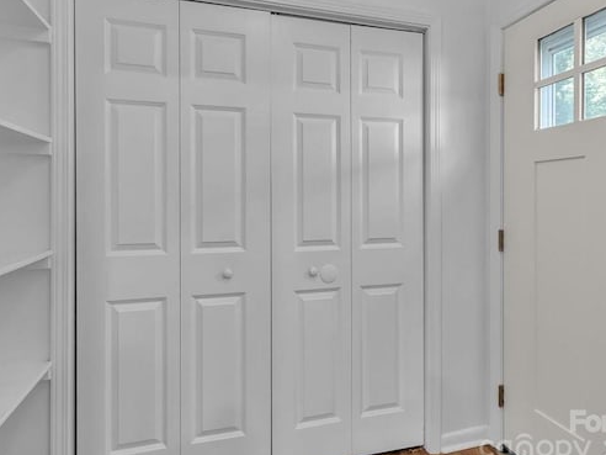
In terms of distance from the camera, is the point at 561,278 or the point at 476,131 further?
the point at 476,131

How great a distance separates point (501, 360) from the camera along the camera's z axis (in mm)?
2006

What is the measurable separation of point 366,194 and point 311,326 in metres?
0.61

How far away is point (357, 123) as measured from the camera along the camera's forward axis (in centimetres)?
188

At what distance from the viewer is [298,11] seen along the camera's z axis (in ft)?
5.81

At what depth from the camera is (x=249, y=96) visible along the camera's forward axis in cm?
173

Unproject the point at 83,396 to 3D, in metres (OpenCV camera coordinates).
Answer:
(-0.79, 0.61, 1.60)

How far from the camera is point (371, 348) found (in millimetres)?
1942

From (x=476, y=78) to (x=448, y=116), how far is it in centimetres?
23

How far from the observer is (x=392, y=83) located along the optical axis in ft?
6.34

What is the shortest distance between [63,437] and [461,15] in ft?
7.65

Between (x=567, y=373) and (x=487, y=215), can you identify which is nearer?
(x=567, y=373)

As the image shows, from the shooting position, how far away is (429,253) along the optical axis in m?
1.98

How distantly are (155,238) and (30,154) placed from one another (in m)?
0.50

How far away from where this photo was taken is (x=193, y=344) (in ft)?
5.63

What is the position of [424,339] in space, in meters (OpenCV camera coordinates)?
(0.55, 0.51, 2.01)

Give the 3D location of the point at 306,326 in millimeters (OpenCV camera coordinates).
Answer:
(13, 412, 1856)

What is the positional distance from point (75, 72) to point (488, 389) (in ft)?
7.12

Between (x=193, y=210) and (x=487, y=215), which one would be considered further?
(x=487, y=215)

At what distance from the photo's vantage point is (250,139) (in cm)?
174

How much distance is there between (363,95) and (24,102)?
1.28m
